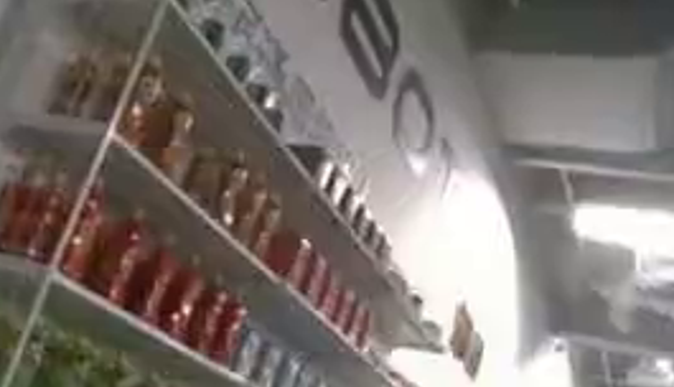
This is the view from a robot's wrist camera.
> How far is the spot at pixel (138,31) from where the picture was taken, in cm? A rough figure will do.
That's 166 centimetres.
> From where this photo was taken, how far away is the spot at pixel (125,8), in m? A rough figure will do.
Around 1.62 metres.
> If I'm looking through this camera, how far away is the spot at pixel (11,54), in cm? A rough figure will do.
Somewhere near 163 centimetres.
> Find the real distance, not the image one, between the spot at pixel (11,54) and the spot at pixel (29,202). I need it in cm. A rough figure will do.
Approximately 29 centimetres.
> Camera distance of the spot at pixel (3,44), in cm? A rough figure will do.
It's 164 centimetres away.
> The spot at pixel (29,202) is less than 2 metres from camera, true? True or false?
true
